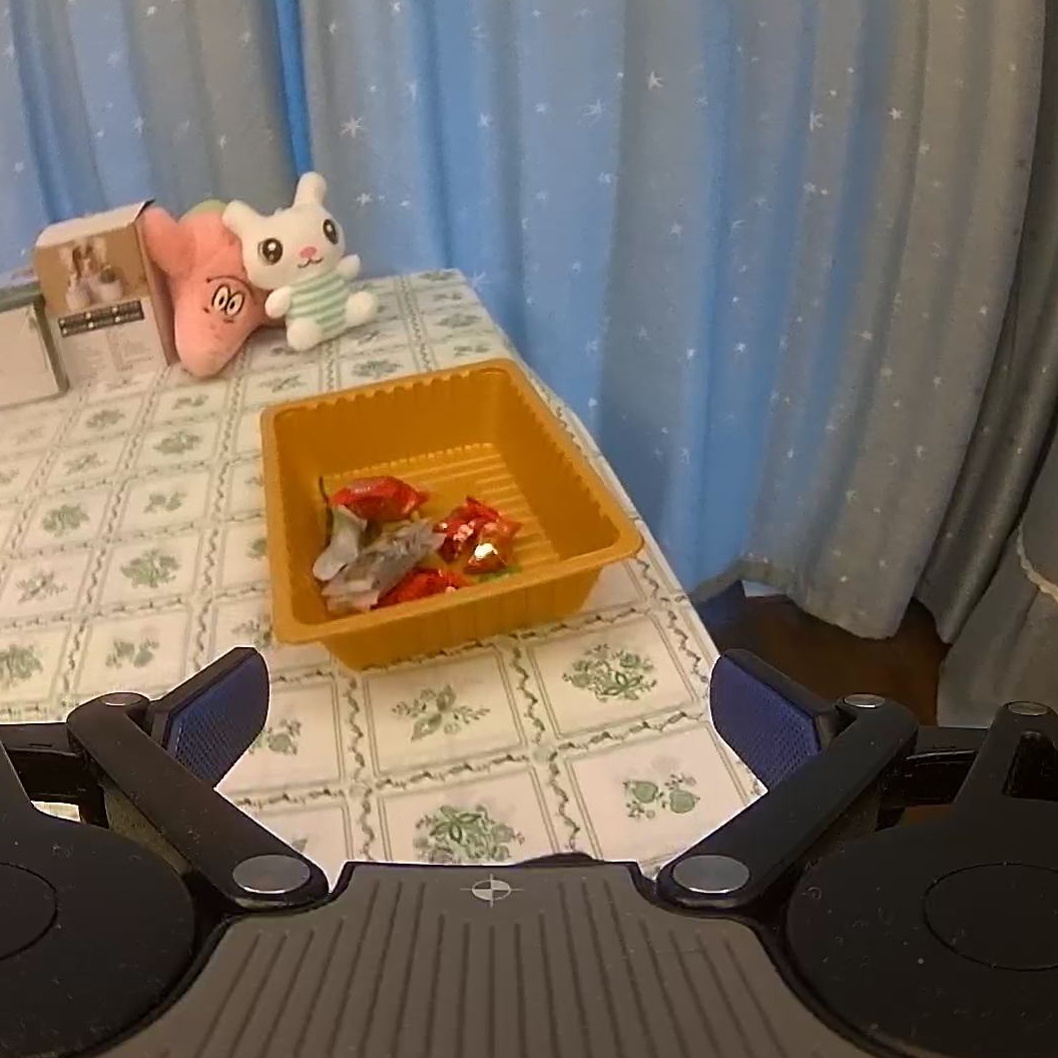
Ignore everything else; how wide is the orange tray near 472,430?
About 8.6 inches.
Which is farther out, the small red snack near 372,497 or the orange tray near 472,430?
the orange tray
